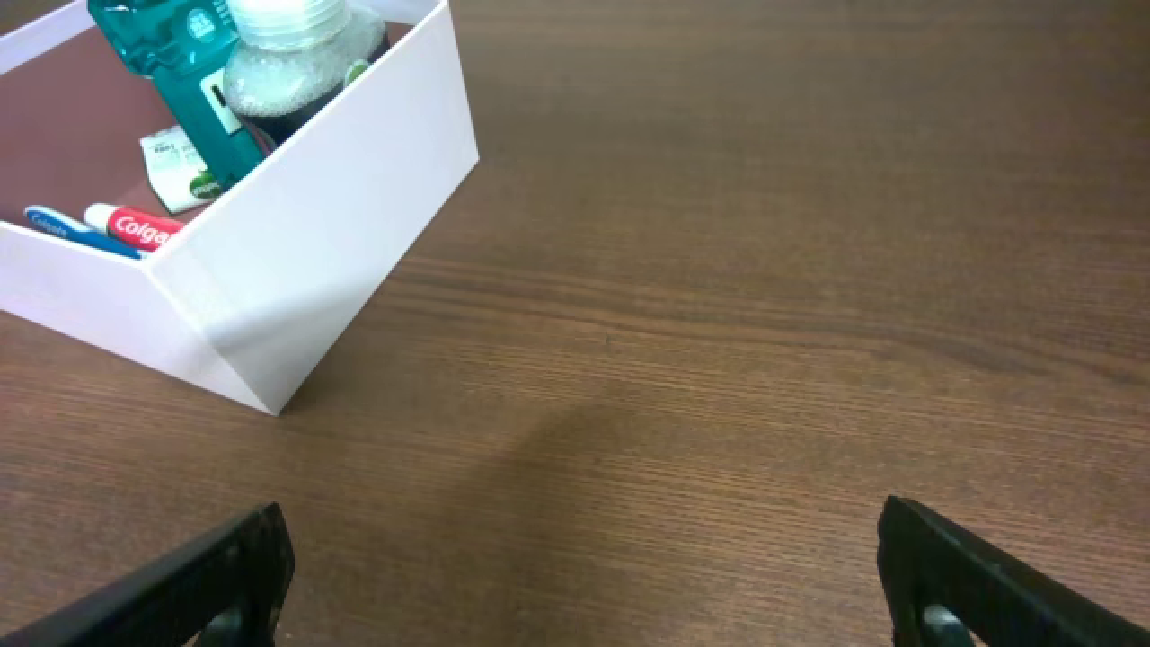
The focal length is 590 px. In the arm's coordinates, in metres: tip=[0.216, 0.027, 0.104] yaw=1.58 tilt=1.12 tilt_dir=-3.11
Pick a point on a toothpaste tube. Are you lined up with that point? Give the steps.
Toothpaste tube: pixel (38, 212)
Where the gripper would land if lowered straight down: below the image
Error right in the image ~ -0.276 m
Error up in the image ~ 0.197 m
Image right, in the arm's axes = (cos(yaw), sin(yaw)) = (cos(1.58), sin(1.58)) = (-0.009, 1.000)
Image up, in the arm's axes = (-sin(yaw), cos(yaw)) = (-1.000, -0.009)
Move = error right * image right + error up * image up = -0.276 * (-0.009, 1.000) + 0.197 * (-1.000, -0.009) = (-0.195, -0.278) m
New position = tip + move = (0.216, 0.027) + (-0.195, -0.278) = (0.021, -0.251) m
Length of the move = sqrt((-0.195)**2 + (-0.278)**2) = 0.340 m
Lined up (within 0.02 m)? 0.340 >= 0.02, so no
